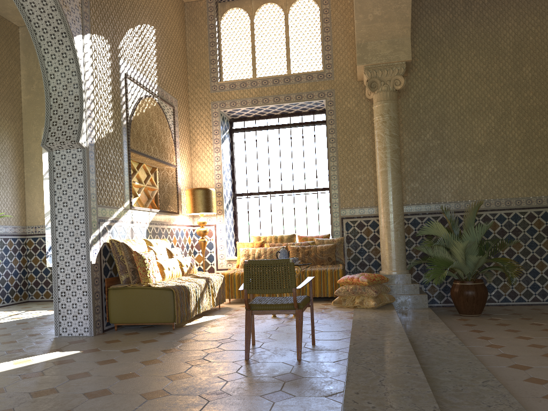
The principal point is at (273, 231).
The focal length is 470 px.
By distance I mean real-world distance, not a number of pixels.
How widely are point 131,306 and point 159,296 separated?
535 millimetres

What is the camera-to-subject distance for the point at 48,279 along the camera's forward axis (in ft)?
44.2

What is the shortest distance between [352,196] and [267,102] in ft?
10.8

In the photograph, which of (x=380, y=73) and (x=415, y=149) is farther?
(x=415, y=149)

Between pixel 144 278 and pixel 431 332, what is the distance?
490 cm

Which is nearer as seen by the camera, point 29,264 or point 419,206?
point 419,206

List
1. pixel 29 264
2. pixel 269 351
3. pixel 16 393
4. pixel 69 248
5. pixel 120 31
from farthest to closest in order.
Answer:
pixel 29 264, pixel 120 31, pixel 69 248, pixel 269 351, pixel 16 393

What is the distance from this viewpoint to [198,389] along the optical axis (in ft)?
15.3

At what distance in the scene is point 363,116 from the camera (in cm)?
1191

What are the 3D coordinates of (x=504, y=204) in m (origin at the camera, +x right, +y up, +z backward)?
(5.48, 0.66, -11.28)

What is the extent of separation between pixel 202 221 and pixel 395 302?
4.99m

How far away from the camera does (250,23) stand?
41.8ft

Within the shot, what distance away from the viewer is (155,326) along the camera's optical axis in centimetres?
849

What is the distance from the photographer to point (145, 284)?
8081 millimetres

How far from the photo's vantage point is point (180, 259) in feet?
32.1

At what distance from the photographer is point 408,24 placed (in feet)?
34.4

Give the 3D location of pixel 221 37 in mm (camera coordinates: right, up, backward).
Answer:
(-1437, 5294, -12914)

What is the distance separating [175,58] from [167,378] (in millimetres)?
9182

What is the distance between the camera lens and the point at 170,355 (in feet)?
20.2

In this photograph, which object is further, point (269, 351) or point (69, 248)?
point (69, 248)

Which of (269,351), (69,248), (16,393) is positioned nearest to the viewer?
(16,393)

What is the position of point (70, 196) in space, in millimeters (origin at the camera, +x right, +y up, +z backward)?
(-3365, 585, -7851)

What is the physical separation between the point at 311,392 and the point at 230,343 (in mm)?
2492
